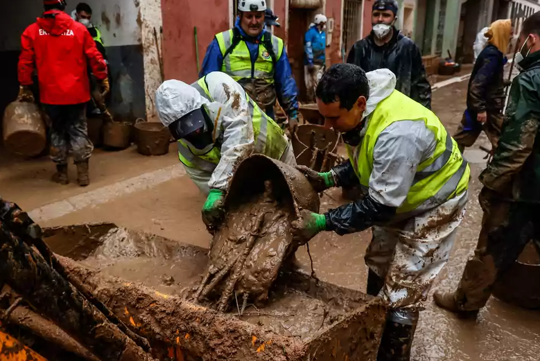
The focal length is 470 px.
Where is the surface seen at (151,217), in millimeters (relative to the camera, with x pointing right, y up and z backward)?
(-1170, -364, -4569)

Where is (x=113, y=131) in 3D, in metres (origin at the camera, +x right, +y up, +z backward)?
(-2.16, 0.67, -6.41)

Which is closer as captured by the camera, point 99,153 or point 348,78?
point 348,78

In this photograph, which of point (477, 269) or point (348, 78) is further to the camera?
point (477, 269)

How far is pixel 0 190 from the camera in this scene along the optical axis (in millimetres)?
4999

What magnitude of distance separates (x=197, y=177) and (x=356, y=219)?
1456 millimetres

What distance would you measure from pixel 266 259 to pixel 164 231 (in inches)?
79.4

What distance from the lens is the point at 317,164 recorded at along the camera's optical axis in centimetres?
500

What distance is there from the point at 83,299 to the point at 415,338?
7.65 ft

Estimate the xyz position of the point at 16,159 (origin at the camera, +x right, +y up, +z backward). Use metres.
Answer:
(-3.41, 0.28, -6.17)

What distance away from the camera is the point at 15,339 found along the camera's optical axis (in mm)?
1108

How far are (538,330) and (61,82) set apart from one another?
15.5 ft

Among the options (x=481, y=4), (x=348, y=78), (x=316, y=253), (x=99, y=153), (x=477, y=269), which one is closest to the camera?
(x=348, y=78)

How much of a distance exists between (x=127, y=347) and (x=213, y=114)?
5.82ft

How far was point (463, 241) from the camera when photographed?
4249mm

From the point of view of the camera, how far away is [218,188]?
2.79 meters

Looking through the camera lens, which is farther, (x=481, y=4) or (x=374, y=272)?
(x=481, y=4)

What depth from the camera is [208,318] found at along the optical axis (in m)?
2.03

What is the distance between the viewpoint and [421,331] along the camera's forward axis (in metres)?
3.04

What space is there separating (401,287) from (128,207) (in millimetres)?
3186

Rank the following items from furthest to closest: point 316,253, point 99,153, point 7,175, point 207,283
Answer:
point 99,153
point 7,175
point 316,253
point 207,283

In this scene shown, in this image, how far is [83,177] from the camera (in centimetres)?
523

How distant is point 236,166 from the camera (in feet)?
8.92
